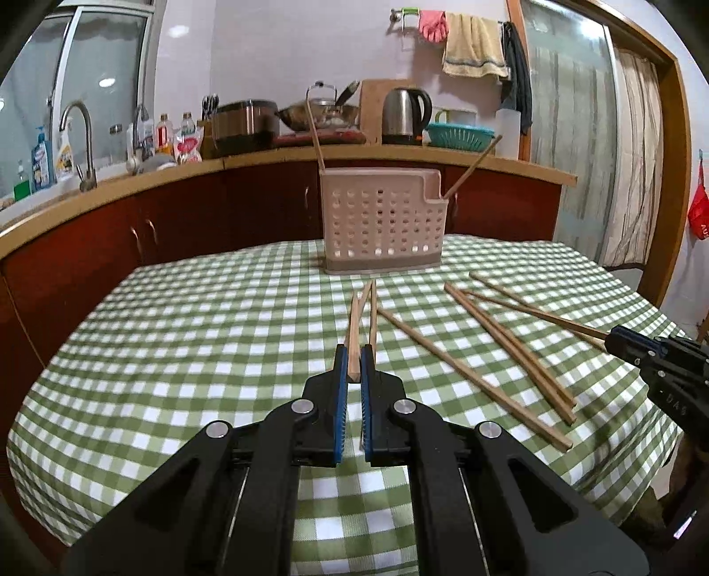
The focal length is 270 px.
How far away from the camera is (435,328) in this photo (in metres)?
0.279

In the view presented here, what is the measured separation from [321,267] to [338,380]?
33.4 cm

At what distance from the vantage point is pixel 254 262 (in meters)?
0.437

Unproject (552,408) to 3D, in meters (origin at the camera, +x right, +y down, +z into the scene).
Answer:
(0.167, 0.104, 0.169)

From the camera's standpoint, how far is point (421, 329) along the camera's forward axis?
27.9 centimetres

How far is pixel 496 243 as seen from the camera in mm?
522

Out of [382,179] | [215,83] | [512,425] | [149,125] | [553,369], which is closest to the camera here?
[512,425]

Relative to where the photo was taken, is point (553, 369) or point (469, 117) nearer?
point (553, 369)

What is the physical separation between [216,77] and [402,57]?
3.608ft

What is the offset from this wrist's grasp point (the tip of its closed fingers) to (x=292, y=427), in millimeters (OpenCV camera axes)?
(-18, 5, -62)

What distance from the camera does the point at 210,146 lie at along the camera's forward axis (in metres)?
0.974

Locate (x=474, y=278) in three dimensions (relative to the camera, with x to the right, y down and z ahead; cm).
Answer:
(17.9, -1.2, 38.3)

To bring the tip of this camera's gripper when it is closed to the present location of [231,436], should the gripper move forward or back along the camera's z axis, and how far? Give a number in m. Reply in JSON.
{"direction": "back", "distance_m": 0.067}

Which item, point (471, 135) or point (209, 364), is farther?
point (471, 135)

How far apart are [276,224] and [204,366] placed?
716mm

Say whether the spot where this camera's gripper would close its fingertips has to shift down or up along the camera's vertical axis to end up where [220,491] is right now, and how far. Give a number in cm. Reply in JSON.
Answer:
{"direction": "down", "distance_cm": 1.6}

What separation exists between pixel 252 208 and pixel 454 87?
105.0 cm

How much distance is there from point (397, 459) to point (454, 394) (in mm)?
155

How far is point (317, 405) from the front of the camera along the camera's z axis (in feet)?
0.271

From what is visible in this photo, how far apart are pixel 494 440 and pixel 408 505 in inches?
4.19

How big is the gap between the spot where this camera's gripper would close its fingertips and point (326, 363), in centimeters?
11.5

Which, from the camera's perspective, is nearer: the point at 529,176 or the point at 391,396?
the point at 391,396

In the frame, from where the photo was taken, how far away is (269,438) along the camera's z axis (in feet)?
0.207

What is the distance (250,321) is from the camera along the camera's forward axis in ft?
0.961

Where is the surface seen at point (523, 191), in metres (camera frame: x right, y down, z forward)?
(0.480, -0.270, 0.636)

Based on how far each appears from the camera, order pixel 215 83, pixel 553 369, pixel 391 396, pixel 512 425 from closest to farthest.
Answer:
1. pixel 391 396
2. pixel 512 425
3. pixel 553 369
4. pixel 215 83

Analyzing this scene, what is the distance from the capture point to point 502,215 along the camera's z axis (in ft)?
2.257
